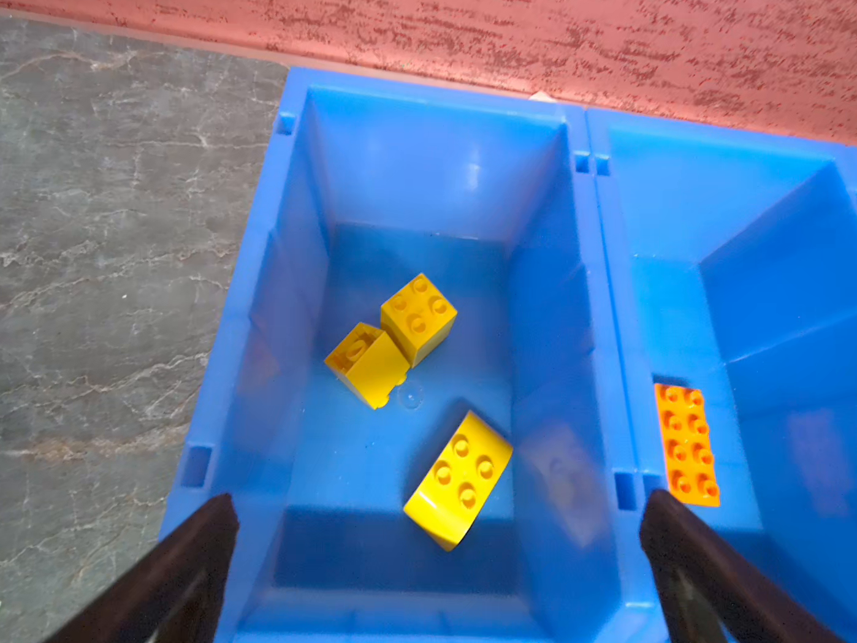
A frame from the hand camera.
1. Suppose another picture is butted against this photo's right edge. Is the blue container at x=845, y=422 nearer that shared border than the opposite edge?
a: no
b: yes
b
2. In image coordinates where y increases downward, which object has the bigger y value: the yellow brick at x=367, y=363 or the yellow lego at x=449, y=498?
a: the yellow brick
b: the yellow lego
b
